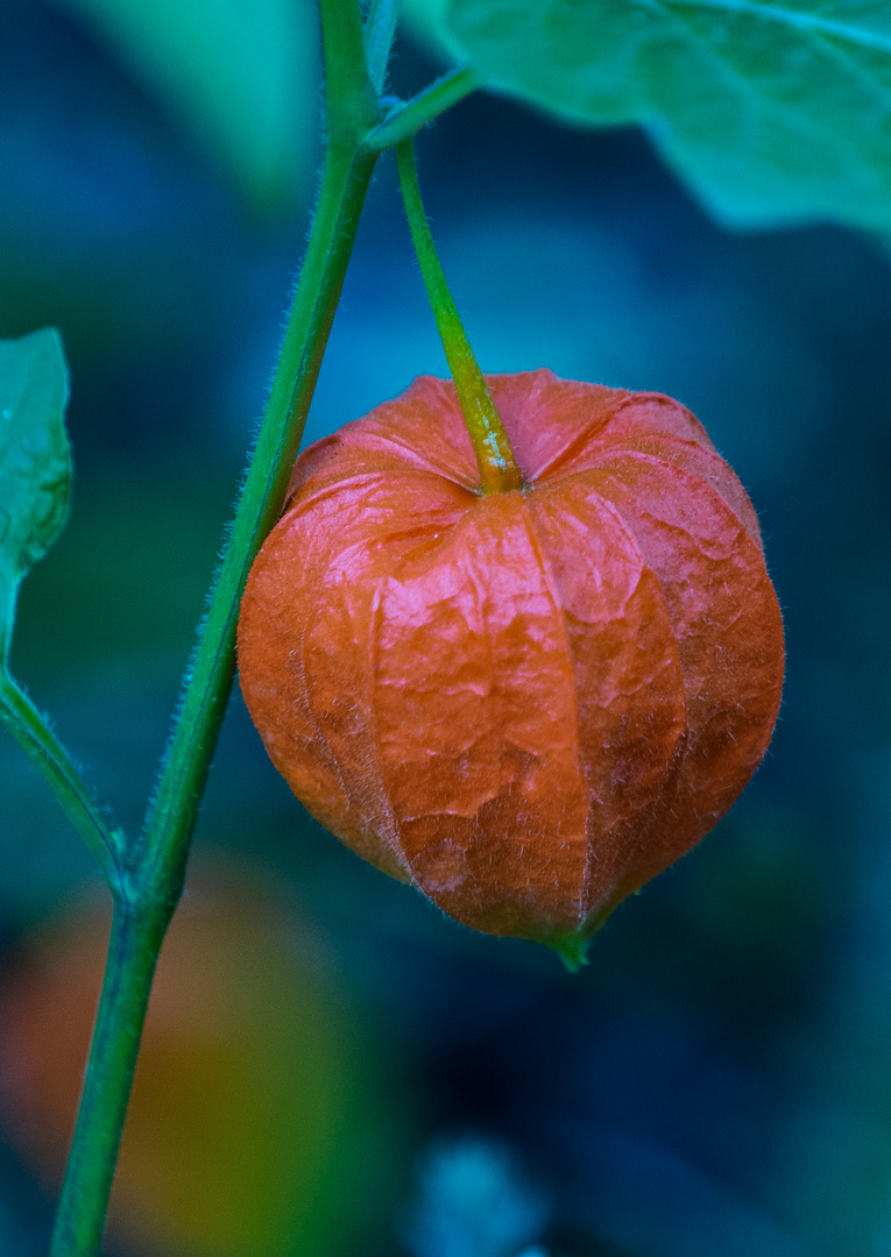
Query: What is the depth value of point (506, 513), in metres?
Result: 0.152 m.
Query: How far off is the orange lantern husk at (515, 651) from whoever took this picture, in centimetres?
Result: 14.6 cm.
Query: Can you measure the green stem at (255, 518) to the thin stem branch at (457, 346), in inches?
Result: 0.9 in.
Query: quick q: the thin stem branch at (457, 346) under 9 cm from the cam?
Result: No.
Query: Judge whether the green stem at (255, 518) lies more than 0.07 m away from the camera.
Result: Yes.
